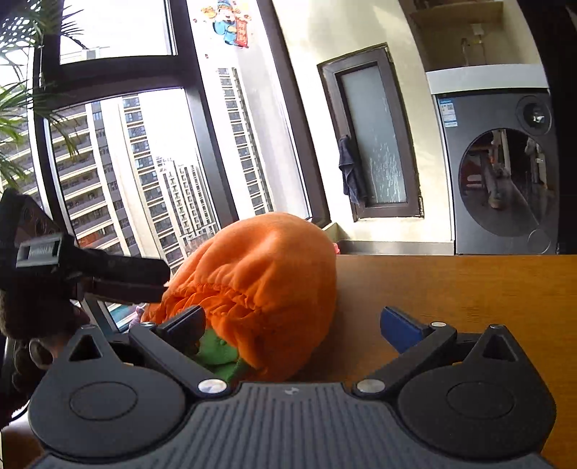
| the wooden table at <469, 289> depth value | 21.7cm |
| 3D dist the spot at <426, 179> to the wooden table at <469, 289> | 125.0cm |
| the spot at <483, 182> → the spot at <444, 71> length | 57.7cm |
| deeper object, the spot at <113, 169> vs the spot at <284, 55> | The spot at <284, 55> |
